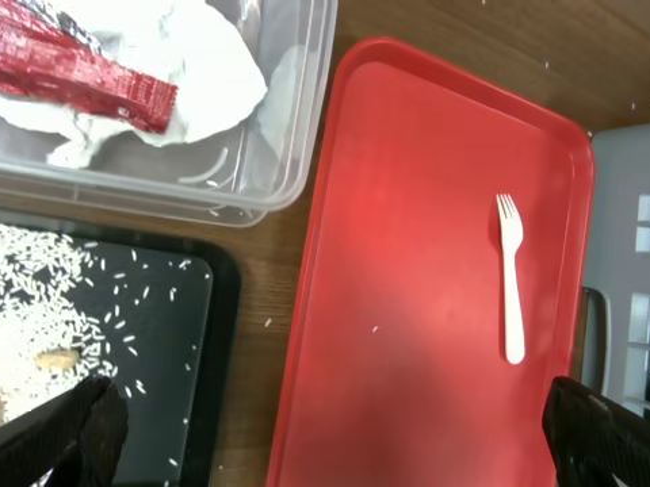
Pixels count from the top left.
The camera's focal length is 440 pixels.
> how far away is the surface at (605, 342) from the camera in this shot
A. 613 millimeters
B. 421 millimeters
B
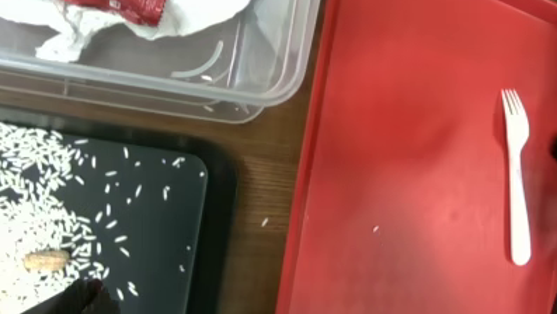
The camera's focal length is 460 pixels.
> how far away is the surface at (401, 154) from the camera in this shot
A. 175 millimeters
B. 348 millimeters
B
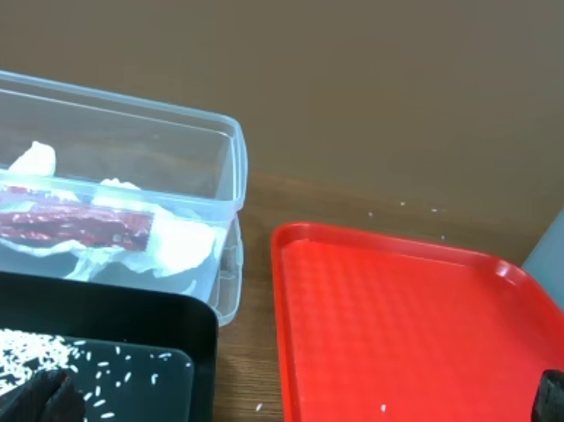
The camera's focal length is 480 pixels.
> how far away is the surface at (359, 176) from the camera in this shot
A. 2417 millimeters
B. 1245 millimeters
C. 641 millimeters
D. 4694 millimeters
C
